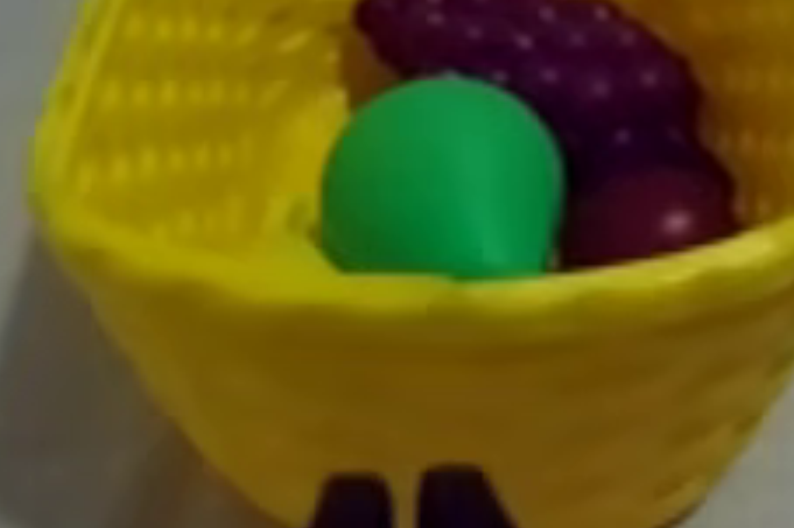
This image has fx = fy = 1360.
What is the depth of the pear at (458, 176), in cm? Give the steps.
Physical size: about 6.1 cm
Endpoints: (325, 171), (563, 180)
Apparent size = sqrt((563 - 325)^2 + (180 - 171)^2) = 238 px
Distance = focal length * physical size / apparent size = 1360 * 6.1 / 238 = 34.9 cm
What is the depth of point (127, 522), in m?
0.34
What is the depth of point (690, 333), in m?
0.24
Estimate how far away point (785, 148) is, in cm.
33.1
